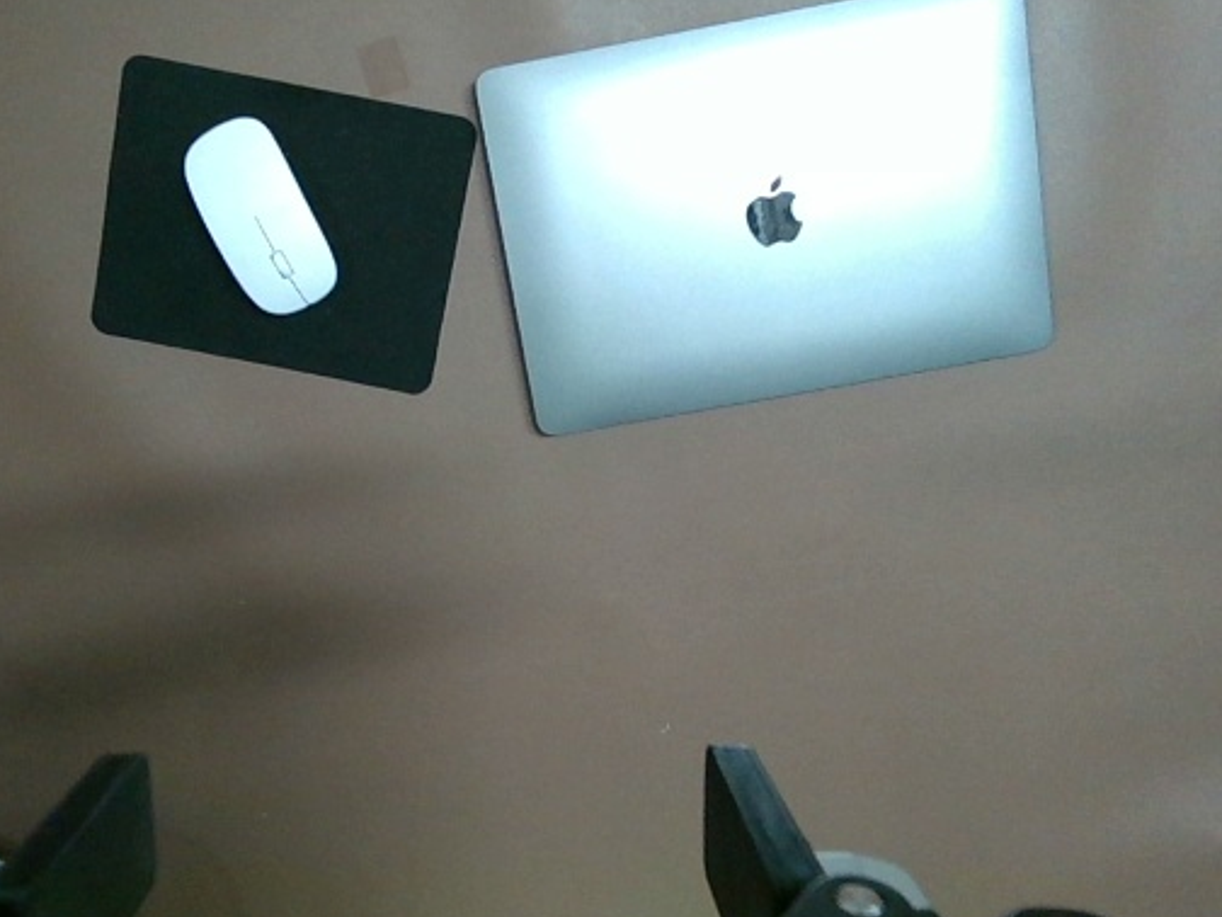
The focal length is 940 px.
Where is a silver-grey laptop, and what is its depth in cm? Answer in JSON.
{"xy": [779, 204], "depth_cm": 52.7}
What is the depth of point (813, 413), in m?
0.55
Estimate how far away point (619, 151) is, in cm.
52.5
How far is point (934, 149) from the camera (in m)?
0.52
